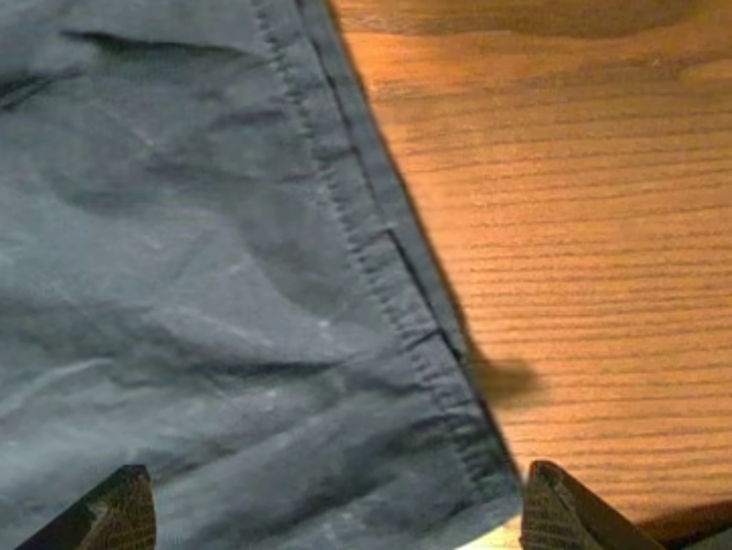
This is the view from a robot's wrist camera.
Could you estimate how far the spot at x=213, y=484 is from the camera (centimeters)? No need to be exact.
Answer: Looks like 22 cm.
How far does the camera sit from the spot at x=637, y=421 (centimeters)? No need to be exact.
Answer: Approximately 21 cm.
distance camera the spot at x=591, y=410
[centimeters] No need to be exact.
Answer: Roughly 21 cm from the viewpoint.
